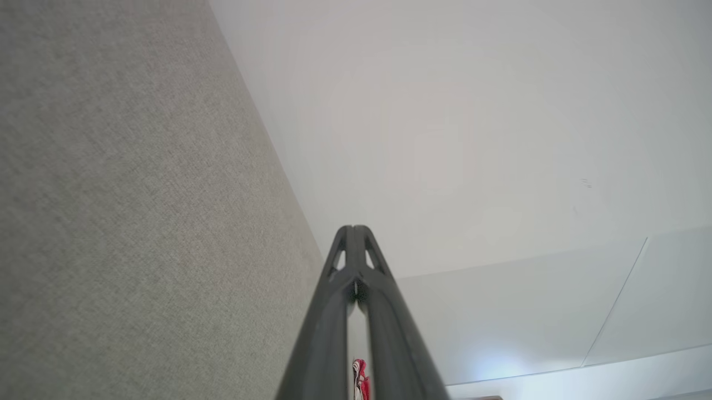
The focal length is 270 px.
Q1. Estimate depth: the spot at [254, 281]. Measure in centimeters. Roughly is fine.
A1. Roughly 28 centimeters.

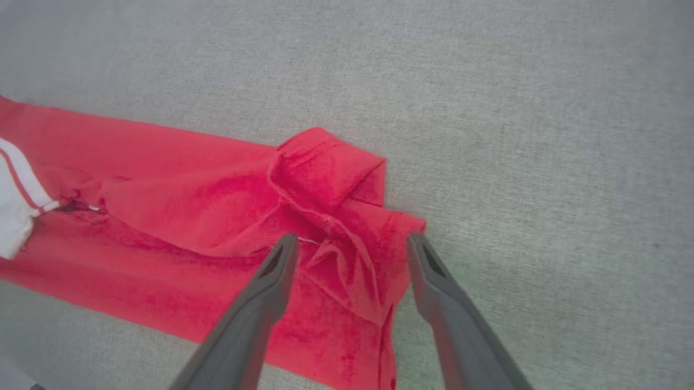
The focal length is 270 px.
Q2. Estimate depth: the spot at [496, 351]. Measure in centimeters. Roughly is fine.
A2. Roughly 6 centimeters.

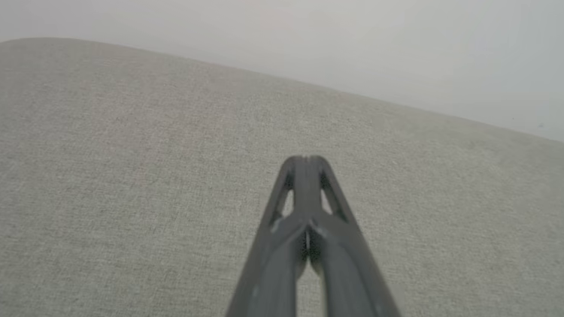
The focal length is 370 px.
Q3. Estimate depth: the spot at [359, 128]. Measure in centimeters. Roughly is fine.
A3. Roughly 40 centimeters.

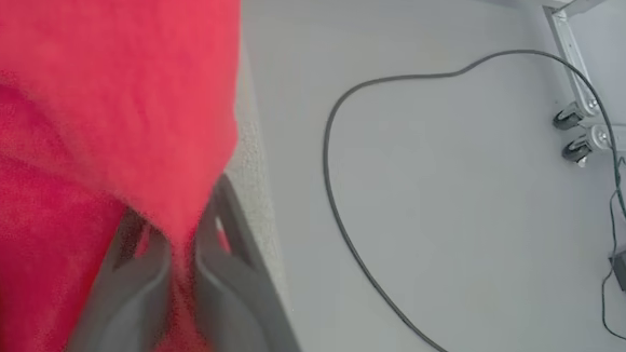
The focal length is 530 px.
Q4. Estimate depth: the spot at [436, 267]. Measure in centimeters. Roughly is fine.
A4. Roughly 84 centimeters.

